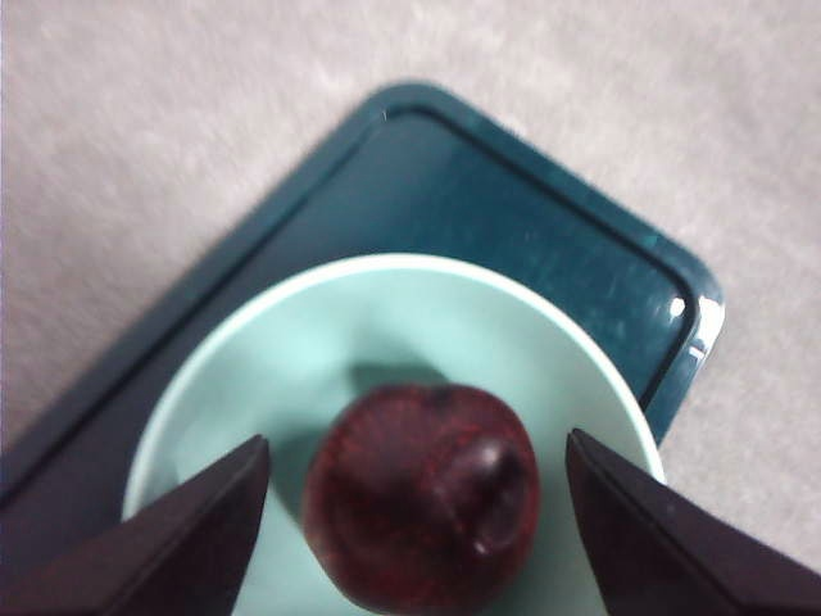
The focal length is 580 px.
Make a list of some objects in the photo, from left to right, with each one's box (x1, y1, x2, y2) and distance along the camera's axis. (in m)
- dark teal tray: [0, 85, 724, 578]; 0.231 m
- light green bowl: [123, 254, 663, 616]; 0.162 m
- dark red plum: [303, 385, 540, 616]; 0.130 m

